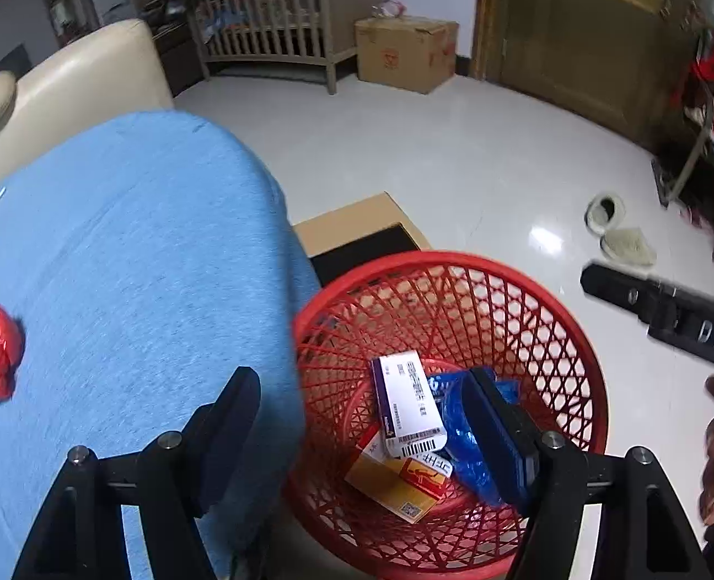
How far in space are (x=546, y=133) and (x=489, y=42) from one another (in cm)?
70.5

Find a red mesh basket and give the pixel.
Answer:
(569, 347)

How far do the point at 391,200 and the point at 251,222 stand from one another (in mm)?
293

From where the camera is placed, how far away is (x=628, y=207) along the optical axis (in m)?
1.063

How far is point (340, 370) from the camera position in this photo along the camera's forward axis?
0.289 m

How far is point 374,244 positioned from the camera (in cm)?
43.5

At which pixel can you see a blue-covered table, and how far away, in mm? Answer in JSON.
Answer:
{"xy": [139, 248], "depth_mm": 228}

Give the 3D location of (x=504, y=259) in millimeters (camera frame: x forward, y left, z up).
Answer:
(950, -444, 89)

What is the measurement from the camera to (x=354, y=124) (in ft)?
4.679

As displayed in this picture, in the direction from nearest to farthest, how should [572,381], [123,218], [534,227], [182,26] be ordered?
[572,381] → [123,218] → [534,227] → [182,26]

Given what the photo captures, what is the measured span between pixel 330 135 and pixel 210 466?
59.23 inches

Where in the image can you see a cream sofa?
[84,71]

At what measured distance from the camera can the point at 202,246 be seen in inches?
8.76

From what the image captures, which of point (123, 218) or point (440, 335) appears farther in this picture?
point (440, 335)

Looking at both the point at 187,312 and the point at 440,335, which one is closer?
the point at 187,312

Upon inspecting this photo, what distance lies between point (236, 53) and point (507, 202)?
193.7 centimetres

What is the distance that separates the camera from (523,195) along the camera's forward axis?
1108 millimetres

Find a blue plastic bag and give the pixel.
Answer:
[461, 430]

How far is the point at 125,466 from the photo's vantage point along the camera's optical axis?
2.42 inches

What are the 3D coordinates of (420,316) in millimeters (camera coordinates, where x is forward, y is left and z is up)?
(312, -59, -25)

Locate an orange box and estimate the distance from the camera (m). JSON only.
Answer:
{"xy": [387, 482], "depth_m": 0.239}

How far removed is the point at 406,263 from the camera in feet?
0.864
